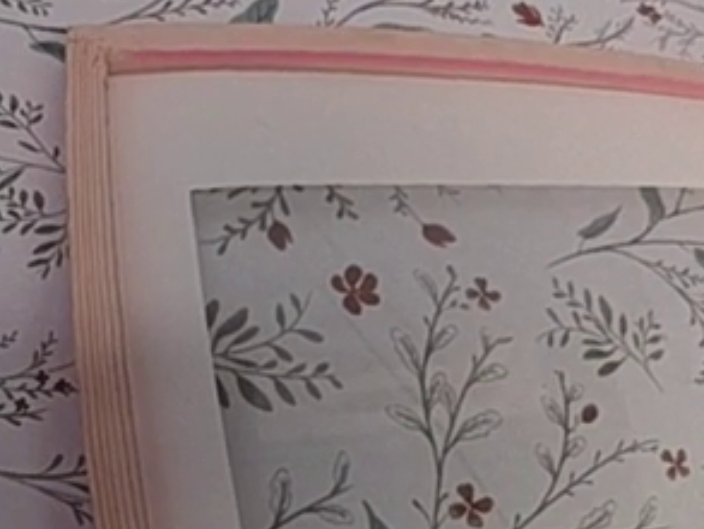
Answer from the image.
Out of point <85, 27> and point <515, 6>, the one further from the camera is point <515, 6>.
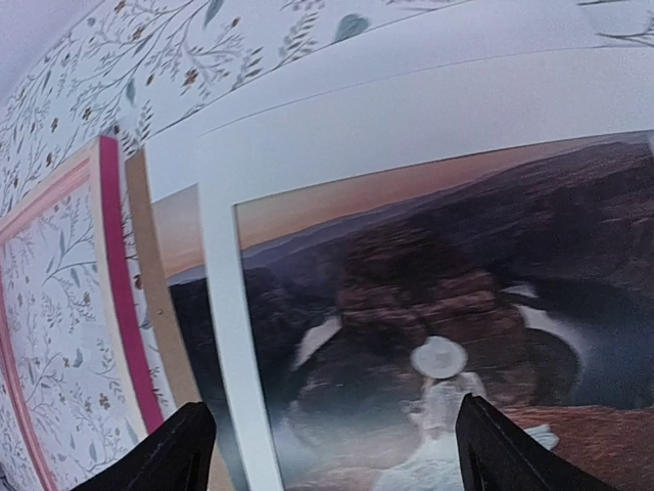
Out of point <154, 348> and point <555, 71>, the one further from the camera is point <154, 348>.
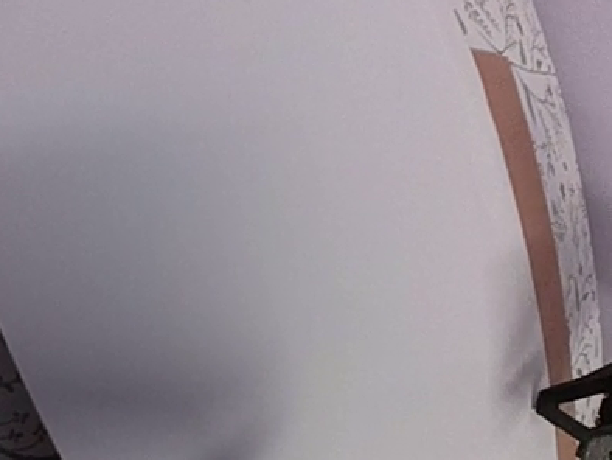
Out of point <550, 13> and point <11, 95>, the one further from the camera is point <550, 13>.
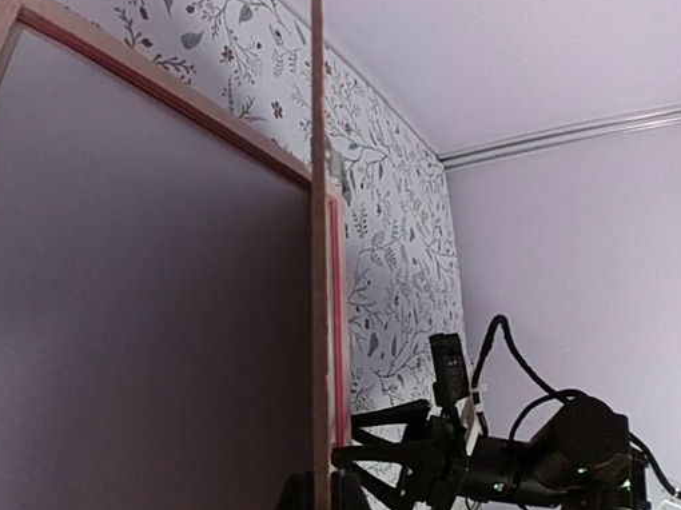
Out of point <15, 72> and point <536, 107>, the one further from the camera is point <536, 107>.
